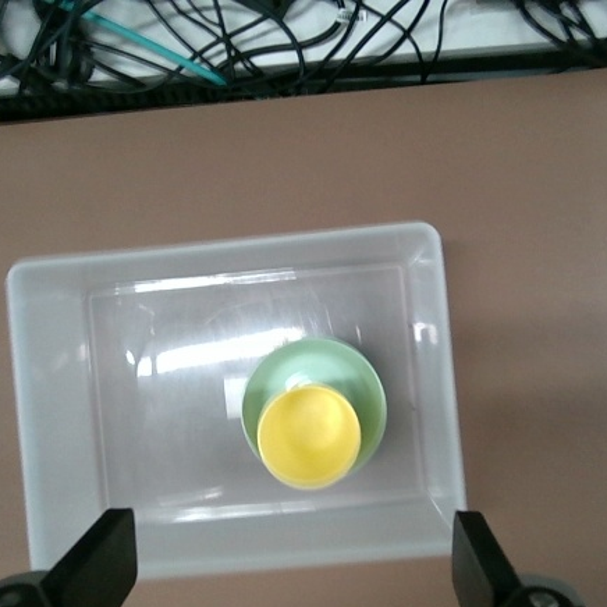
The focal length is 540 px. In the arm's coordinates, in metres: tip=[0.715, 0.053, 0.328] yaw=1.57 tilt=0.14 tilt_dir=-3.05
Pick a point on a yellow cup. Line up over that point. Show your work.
Yellow cup: at (311, 430)
Where the gripper would land: (320, 441)
Offset right in the picture ≈ -0.007 m
Offset up in the picture ≈ 0.008 m
Picture right, in the arm's axes = (cos(yaw), sin(yaw)) = (cos(1.57), sin(1.57)) = (0.001, 1.000)
Picture up, in the arm's axes = (-sin(yaw), cos(yaw)) = (-1.000, 0.001)
Move = offset right * picture right + offset up * picture up = -0.007 * (0.001, 1.000) + 0.008 * (-1.000, 0.001) = (-0.008, -0.007) m
New position = tip + move = (0.715, 0.053) + (-0.008, -0.007) = (0.707, 0.046) m
Length of the move = sqrt((-0.008)^2 + (-0.007)^2) = 0.011 m
Already lined up (within 0.02 m)? 0.011 < 0.02, so yes
